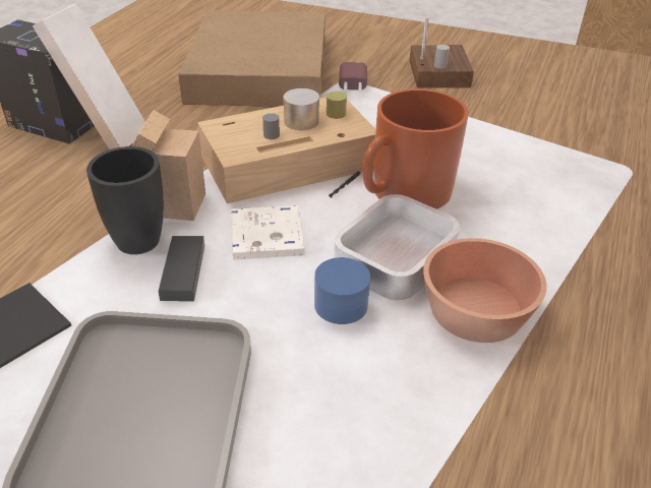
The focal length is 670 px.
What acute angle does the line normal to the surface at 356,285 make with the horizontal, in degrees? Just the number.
89
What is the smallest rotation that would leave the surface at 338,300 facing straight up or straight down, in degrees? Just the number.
90
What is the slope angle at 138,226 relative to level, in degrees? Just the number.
83
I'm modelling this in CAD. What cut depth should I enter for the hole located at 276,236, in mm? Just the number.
6
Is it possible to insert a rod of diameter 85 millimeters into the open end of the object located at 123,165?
no
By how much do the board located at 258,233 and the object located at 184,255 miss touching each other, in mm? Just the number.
27
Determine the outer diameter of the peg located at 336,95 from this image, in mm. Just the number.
22
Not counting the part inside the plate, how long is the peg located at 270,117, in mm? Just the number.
22
